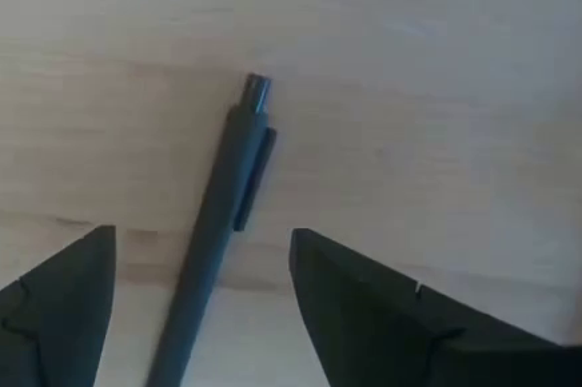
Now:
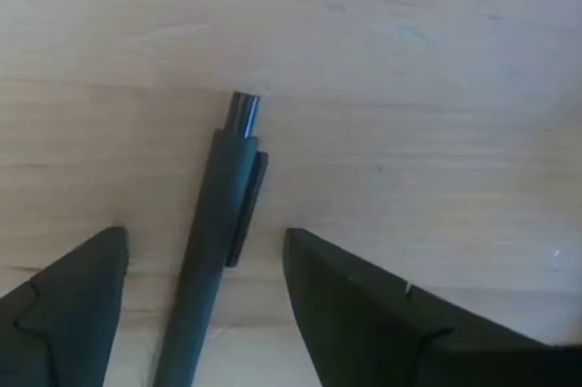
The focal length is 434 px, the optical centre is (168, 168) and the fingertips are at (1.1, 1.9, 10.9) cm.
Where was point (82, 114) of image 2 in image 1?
[119, 86]
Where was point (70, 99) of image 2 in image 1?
[111, 73]
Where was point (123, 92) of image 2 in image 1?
[156, 69]
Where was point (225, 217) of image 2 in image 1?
[234, 188]
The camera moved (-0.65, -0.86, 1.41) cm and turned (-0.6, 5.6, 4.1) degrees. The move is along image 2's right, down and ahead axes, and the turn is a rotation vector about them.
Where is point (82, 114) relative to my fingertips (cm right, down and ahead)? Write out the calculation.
Match in image 1: (119, 86)
Lens distortion: small
Without the rotation = (119, 86) rotated by (0.6, -5.6, -4.1) degrees = (69, 85)
Disparity in y = 85 - 114 = -29 px
Pixels from centre = 85 - 168 = -83 px
Depth = (focal length × move down - pixels from centre × move ahead) / disparity = (434 × (-0.86) - (-83) × 1.41) / (-29) = (-373.24 - (-117.03)) / (-29) = -256.21 / (-29) = 8.8 cm
Right of the camera = (x - centre x) × depth / focal length = (82 - 168) × 8.8 / 434 = -1.7 cm
Down from the camera = (y - centre y) × depth / focal length = (114 - 168) × 8.8 / 434 = -1.1 cm
From the fingertips = (right, down, depth) - fingertips = (-1.7, -1.1, 8.8) - (1.1, 1.9, 10.9) = (-2.8, -3.0, -2.1) cm
If I closed now, would that point be between the fingertips? no
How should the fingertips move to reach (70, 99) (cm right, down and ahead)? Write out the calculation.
Match in image 1: (111, 73)
Lens distortion: small
Without the rotation = (111, 73) rotated by (0.6, -5.6, -4.1) degrees = (60, 72)
Disparity in y = 72 - 99 = -27 px
Pixels from centre = 72 - 168 = -96 px
Depth = (focal length × move down - pixels from centre × move ahead) / disparity = (434 × (-0.86) - (-96) × 1.41) / (-27) = (-373.24 - (-135.36)) / (-27) = -237.88 / (-27) = 8.8 cm
Right of the camera = (x - centre x) × depth / focal length = (70 - 168) × 8.8 / 434 = -2.0 cm
Down from the camera = (y - centre y) × depth / focal length = (99 - 168) × 8.8 / 434 = -1.4 cm
From the fingertips = (right, down, depth) - fingertips = (-2.0, -1.4, 8.8) - (1.1, 1.9, 10.9) = (-3.1, -3.3, -2.1) cm
If I closed now, would that point be between the fingertips? no
